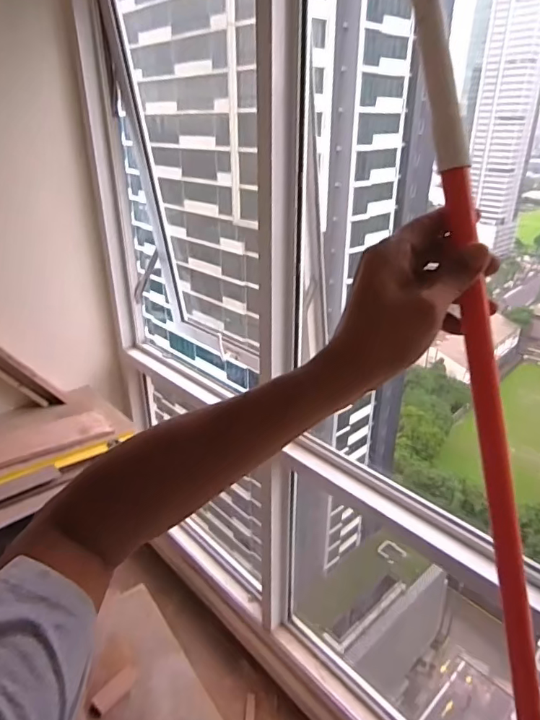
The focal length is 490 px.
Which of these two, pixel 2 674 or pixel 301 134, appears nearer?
pixel 2 674

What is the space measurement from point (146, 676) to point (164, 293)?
1198 millimetres

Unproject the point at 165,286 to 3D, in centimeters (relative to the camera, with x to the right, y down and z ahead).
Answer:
(-38.5, -27.1, 180.1)

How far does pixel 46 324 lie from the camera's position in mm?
1897

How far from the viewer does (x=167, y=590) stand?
2.12 meters

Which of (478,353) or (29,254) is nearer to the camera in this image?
(478,353)

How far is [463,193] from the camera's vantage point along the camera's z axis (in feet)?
1.12

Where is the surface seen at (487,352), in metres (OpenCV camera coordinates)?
(0.155, -0.005, 0.350)

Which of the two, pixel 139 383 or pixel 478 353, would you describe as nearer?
pixel 478 353

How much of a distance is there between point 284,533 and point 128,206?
1.16 metres

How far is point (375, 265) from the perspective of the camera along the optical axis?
33.4cm

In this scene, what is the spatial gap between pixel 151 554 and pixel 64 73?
6.029ft

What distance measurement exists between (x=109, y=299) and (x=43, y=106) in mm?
637

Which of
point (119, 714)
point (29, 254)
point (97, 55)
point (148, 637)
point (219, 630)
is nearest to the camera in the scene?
point (119, 714)

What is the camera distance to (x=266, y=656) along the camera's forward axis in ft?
5.56

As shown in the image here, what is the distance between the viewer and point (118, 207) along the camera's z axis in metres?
1.62

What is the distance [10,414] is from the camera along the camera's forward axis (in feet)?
5.45

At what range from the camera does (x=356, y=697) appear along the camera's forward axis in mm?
1473

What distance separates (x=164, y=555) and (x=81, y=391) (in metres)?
0.83

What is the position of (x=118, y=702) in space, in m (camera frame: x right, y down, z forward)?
(-0.362, 0.820, 1.167)

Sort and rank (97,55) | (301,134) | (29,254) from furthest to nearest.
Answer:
(29,254), (97,55), (301,134)

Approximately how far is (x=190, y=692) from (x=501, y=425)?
1.16 metres

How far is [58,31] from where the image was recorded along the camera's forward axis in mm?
1401
